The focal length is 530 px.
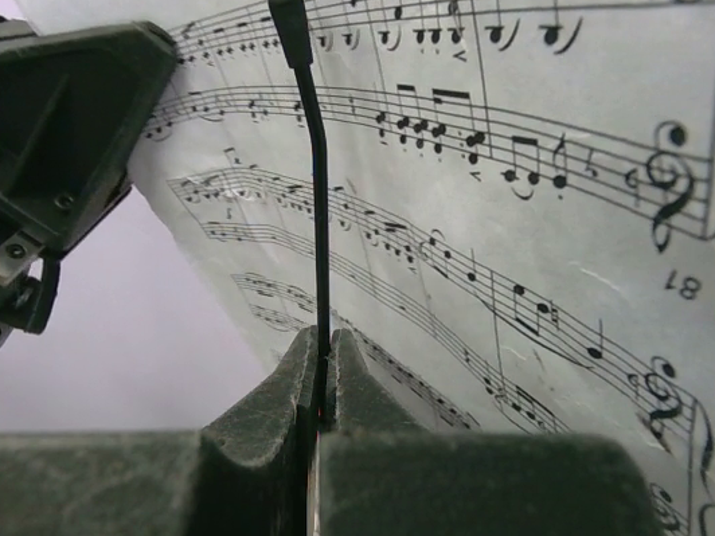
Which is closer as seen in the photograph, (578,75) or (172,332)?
(578,75)

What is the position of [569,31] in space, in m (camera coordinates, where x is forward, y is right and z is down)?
(0.077, 0.031, -0.035)

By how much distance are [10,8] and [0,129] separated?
1.713 feet

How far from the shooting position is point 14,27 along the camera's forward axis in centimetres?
16.7

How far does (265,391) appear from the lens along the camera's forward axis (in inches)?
3.79

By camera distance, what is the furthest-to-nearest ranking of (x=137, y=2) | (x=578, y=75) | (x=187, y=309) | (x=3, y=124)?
(x=187, y=309)
(x=3, y=124)
(x=137, y=2)
(x=578, y=75)

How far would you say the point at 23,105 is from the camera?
16.2 centimetres

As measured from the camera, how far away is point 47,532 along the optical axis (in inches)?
1.15

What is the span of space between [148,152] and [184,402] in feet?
2.346

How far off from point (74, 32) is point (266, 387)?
0.121 m

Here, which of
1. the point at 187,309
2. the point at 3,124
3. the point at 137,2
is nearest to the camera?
the point at 137,2

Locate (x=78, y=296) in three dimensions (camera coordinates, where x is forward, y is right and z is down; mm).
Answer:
(694, -372, 38)

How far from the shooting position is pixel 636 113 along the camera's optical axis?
77mm

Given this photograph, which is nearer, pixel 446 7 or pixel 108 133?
pixel 446 7

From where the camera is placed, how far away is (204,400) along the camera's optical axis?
32.81 inches

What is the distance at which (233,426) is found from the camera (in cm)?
7.9

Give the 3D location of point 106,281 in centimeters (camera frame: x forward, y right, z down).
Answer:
(69.9, -33.6, 1.8)

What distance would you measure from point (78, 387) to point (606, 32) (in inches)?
32.62

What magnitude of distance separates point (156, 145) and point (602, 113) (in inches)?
5.74

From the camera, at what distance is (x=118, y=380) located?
0.766 metres

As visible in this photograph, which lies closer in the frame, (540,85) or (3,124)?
(540,85)

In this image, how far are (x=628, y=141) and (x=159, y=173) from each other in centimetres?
15.6

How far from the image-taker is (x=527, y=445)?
0.032m
